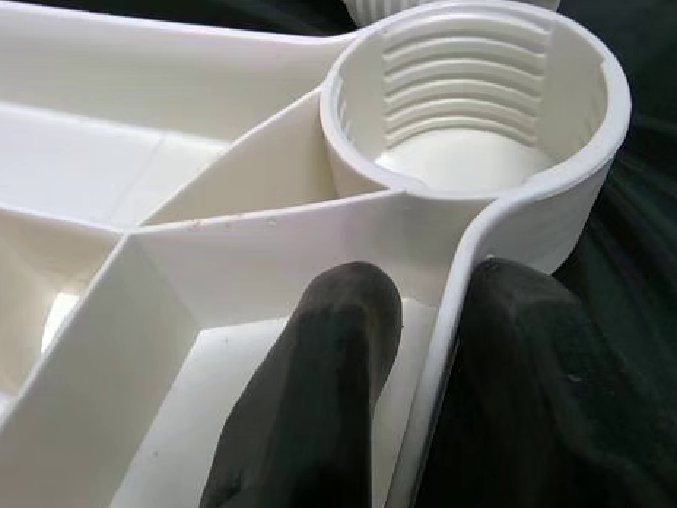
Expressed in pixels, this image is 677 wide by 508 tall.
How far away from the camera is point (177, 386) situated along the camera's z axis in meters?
0.133

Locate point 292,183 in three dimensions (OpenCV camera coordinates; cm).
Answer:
(-1.0, -1.6, 13.7)

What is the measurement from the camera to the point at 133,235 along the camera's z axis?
0.405ft

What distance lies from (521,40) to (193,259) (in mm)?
85

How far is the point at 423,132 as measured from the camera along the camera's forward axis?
0.146 m

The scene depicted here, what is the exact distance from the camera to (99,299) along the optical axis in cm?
11.9

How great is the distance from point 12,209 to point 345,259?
8.2 cm

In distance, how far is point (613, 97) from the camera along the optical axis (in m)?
0.124

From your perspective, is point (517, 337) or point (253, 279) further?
point (253, 279)

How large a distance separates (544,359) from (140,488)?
0.302 feet

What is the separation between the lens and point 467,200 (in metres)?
0.100

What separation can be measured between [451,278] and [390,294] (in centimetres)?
1.0

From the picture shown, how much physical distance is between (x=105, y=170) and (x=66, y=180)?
1.2cm

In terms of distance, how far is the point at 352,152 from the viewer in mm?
115

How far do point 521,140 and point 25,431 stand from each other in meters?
0.121

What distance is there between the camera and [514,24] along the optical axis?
0.127 metres

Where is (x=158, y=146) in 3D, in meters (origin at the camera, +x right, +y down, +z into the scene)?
(-0.052, -0.031, 0.175)

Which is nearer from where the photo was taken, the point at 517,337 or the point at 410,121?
the point at 517,337

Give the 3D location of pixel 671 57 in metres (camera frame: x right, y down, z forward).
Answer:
(0.096, -0.056, 0.165)

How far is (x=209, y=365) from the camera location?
132 millimetres
